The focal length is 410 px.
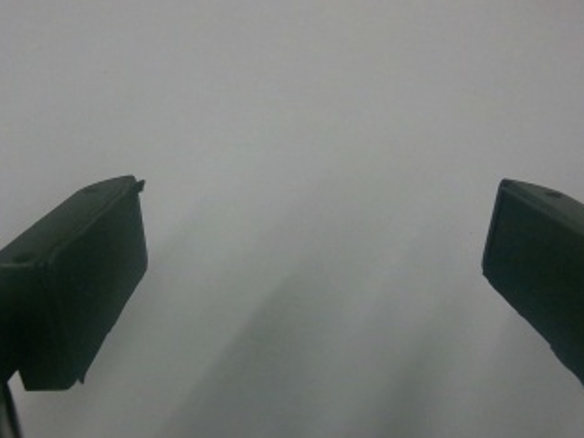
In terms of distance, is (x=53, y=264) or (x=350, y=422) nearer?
(x=53, y=264)

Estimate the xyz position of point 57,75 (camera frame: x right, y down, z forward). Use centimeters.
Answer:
(-12.5, -7.6, 21.2)

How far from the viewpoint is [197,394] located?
12.0 centimetres

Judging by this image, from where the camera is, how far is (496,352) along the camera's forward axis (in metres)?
0.121

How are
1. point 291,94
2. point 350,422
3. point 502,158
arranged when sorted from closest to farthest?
point 350,422 → point 502,158 → point 291,94

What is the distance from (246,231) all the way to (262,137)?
0.048m

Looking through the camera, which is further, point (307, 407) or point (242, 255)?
point (242, 255)

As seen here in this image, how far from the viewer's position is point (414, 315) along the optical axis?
129 mm

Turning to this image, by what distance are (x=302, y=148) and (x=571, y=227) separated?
113mm

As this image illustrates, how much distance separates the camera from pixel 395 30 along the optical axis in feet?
0.705

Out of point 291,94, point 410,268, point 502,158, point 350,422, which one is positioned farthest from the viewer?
point 291,94

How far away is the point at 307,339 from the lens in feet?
0.416

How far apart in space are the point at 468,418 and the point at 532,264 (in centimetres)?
5.6

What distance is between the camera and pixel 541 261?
0.078m

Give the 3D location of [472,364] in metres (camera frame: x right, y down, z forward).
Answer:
(0.053, 0.043, 0.120)

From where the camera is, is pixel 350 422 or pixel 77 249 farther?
pixel 350 422

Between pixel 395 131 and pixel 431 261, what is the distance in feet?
0.202

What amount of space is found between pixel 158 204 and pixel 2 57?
15.5 centimetres

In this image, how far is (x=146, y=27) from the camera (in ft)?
0.768

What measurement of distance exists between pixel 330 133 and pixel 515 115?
0.080 meters

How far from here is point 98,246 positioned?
0.254 ft

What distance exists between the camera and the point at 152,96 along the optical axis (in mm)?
197

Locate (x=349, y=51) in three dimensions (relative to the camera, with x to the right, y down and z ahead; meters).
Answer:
(0.029, -0.085, 0.207)
